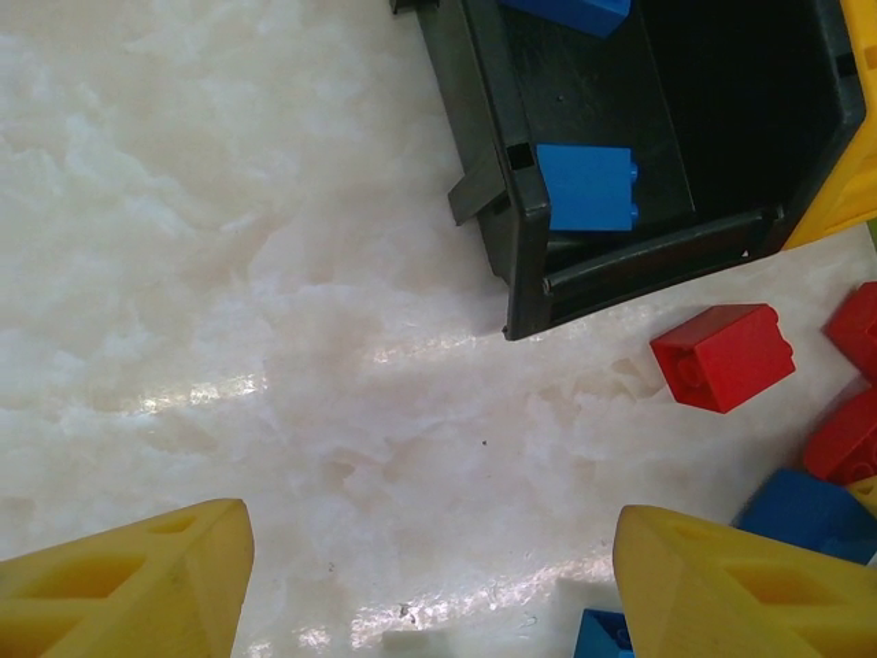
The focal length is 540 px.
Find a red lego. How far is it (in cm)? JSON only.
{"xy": [729, 352], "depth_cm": 21.7}
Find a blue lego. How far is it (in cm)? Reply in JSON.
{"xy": [799, 510], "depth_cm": 23.3}
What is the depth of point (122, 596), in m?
0.061
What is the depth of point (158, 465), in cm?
21.1
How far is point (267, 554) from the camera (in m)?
0.219
